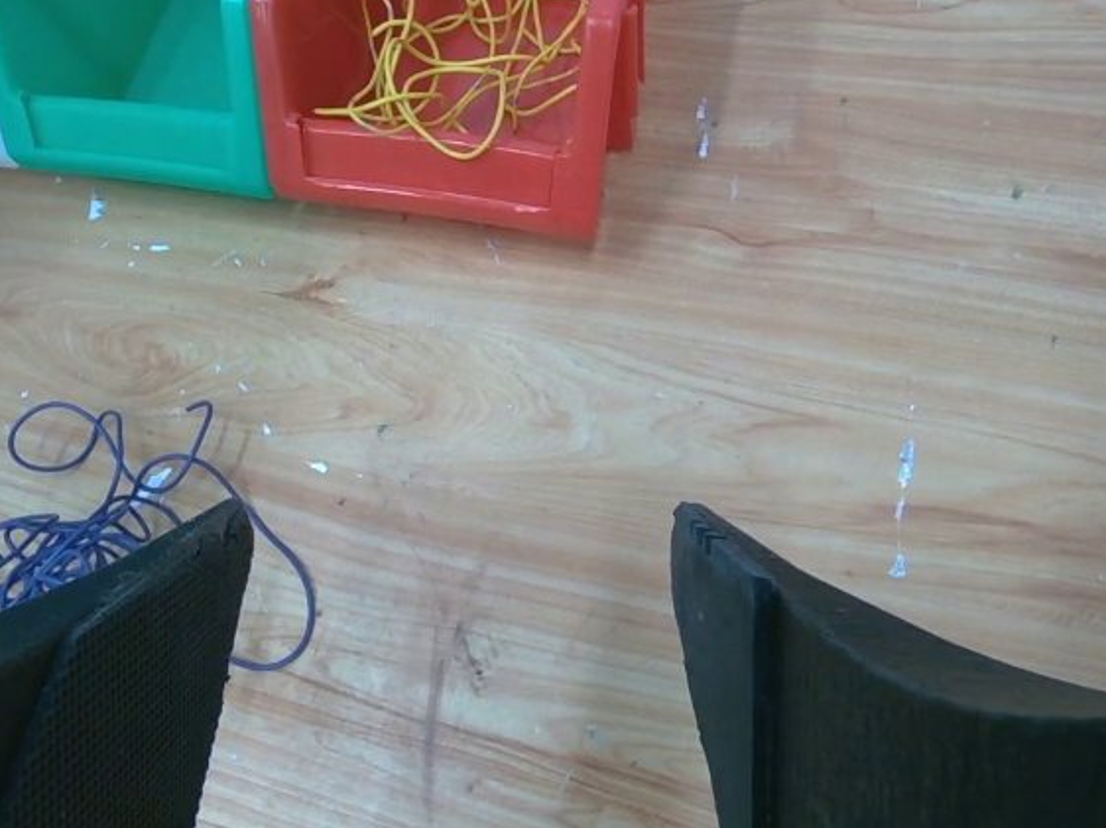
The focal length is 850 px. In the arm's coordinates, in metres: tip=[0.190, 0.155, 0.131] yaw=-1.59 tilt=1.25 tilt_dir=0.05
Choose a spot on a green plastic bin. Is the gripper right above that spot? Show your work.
Green plastic bin: pixel (107, 26)
Spot straight below the gripper: (558, 624)
Error right in the picture ~ -0.185 m
Error up in the picture ~ 0.253 m
Picture right, in the arm's axes = (cos(yaw), sin(yaw)) = (cos(-1.59), sin(-1.59)) = (-0.019, -1.000)
Picture up, in the arm's axes = (-sin(yaw), cos(yaw)) = (1.000, -0.019)
Move = error right * picture right + error up * picture up = -0.185 * (-0.019, -1.000) + 0.253 * (1.000, -0.019) = (0.257, 0.180) m
Goal = tip + move = (0.190, 0.155) + (0.257, 0.180) = (0.447, 0.335) m
Length of the move = sqrt(0.257**2 + 0.180**2) = 0.314 m
Lined up (within 0.02 m)? 0.314 >= 0.02, so no
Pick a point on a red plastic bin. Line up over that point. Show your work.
Red plastic bin: pixel (530, 185)
Spot straight below the gripper: (558, 624)
Error right in the picture ~ 0.000 m
Error up in the picture ~ 0.133 m
Picture right, in the arm's axes = (cos(yaw), sin(yaw)) = (cos(-1.59), sin(-1.59)) = (-0.019, -1.000)
Picture up, in the arm's axes = (-sin(yaw), cos(yaw)) = (1.000, -0.019)
Move = error right * picture right + error up * picture up = 0.000 * (-0.019, -1.000) + 0.133 * (1.000, -0.019) = (0.133, -0.003) m
Goal = tip + move = (0.190, 0.155) + (0.133, -0.003) = (0.323, 0.152) m
Length of the move = sqrt(0.133**2 + (-0.003)**2) = 0.133 m
Lined up before the move (within 0.02 m)? 0.133 >= 0.02, so no
